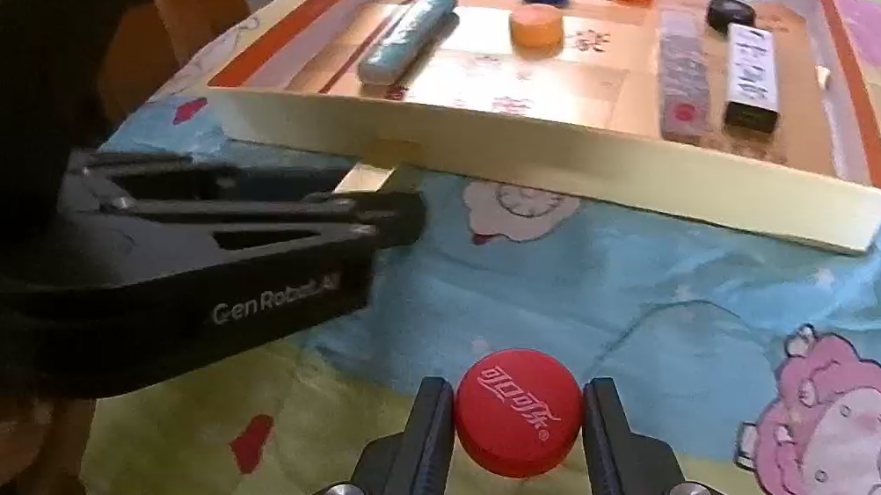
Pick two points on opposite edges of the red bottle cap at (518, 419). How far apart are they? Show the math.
True size ≈ 3.0 cm
Edges: (518, 349), (518, 479)
Apparent size = 479 - 349 = 130 px
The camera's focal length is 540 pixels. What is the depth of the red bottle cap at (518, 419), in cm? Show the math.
Depth = focal length × true size / apparent size = 540 × 3.0 / 130 = 12.5 cm
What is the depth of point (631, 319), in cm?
16.7
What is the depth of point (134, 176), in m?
0.129
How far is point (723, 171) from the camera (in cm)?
17.0
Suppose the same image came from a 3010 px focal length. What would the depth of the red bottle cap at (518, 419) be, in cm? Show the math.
Depth = focal length × true size / apparent size = 3010 × 3.0 / 130 = 69.5 cm
